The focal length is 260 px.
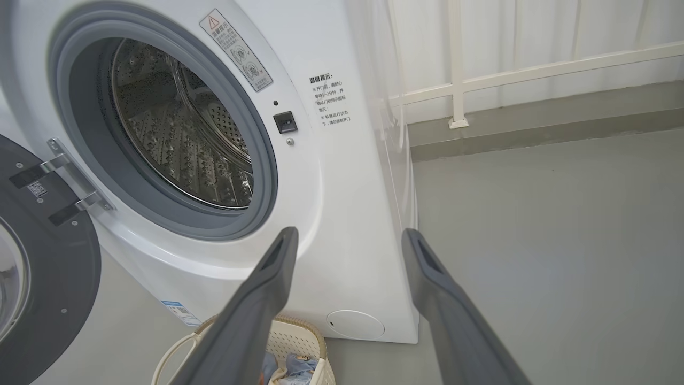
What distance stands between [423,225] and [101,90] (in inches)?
29.15

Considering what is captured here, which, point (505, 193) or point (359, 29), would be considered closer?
point (359, 29)

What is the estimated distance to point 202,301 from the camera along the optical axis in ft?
1.80

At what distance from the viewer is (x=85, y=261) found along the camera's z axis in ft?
1.37

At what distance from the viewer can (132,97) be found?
0.45 meters

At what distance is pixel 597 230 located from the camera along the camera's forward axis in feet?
1.87

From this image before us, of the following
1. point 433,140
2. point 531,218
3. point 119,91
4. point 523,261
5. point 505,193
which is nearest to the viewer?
point 119,91

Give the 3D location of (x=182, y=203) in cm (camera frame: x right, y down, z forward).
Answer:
(-29.0, 1.8, 47.6)

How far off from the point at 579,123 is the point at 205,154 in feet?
3.85

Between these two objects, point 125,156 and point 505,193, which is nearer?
point 125,156

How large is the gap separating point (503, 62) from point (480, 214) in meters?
0.55

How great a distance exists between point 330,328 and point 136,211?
1.309 feet

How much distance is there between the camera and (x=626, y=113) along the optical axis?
793 millimetres

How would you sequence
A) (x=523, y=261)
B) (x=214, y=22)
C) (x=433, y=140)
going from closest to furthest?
1. (x=214, y=22)
2. (x=523, y=261)
3. (x=433, y=140)

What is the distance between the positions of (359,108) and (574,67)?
3.204 ft

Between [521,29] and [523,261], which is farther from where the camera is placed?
[521,29]

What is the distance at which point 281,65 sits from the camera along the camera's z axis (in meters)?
0.23

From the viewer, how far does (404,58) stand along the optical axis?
0.91 m

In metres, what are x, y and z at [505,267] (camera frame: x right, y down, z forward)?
(0.360, 0.161, 0.563)

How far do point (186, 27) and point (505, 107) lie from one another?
114.2cm

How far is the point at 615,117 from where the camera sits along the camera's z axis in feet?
2.64

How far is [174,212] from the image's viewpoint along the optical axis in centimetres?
45.0

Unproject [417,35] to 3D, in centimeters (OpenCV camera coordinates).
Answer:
(25.9, -53.5, 86.5)
